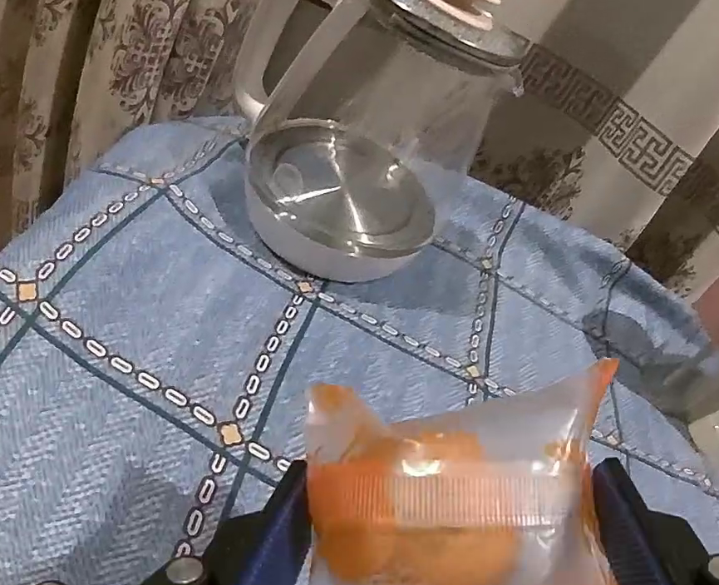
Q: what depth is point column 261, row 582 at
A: 77 mm.
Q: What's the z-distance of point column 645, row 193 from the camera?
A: 425 mm.
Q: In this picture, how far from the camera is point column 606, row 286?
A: 470 mm.
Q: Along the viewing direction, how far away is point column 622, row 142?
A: 432 mm.
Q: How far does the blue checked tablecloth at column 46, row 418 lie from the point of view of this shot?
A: 192 mm.
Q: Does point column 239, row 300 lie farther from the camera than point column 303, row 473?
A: Yes.
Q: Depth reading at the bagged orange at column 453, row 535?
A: 85 mm.
